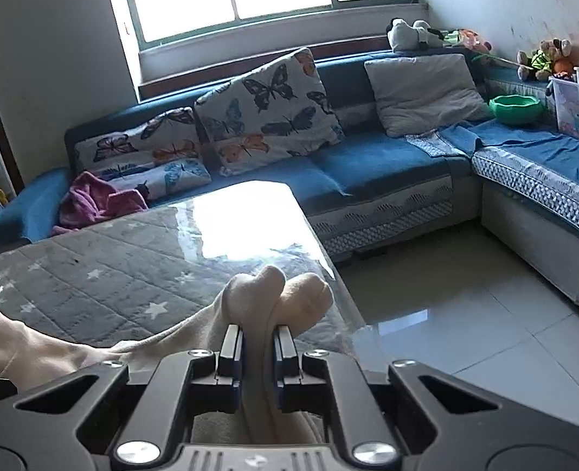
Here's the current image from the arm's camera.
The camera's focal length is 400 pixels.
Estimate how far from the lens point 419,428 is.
0.07m.
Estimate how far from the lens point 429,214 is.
1.50m.
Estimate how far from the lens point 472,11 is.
2.07m.
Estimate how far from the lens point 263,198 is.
0.56m.
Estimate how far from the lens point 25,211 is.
1.26m.
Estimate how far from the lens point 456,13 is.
2.24m.
